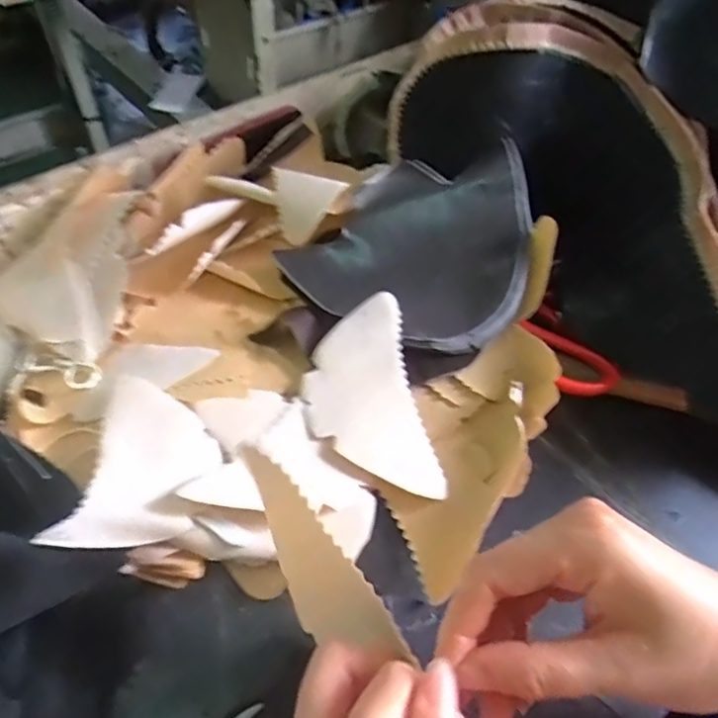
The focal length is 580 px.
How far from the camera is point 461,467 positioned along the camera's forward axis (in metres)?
0.366

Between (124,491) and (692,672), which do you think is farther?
(124,491)

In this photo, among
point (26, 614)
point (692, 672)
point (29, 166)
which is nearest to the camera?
point (692, 672)

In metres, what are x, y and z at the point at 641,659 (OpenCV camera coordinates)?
(0.098, 0.104, 0.201)

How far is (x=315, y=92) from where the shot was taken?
1.819 feet

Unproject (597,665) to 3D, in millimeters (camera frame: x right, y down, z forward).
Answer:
(83, 107, 202)

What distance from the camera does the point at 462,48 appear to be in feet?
1.382

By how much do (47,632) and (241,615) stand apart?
97mm

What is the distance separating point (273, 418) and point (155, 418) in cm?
7.3

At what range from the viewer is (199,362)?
40.2 cm

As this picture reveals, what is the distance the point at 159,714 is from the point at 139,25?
247.8 cm

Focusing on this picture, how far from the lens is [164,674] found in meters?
0.305

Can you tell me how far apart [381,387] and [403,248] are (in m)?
0.118

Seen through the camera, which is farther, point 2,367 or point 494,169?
point 494,169

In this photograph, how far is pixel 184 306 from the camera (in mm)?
458

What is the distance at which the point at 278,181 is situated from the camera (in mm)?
468

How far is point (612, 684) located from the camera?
0.200 meters

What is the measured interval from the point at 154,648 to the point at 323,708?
139 millimetres

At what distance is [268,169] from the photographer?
0.475 meters

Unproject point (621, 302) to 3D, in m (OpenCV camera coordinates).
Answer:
(0.196, -0.042, 0.431)

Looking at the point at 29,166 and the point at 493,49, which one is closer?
the point at 493,49

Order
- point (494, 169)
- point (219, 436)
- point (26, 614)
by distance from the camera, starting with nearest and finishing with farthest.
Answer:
point (26, 614) → point (219, 436) → point (494, 169)

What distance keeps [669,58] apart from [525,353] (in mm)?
245
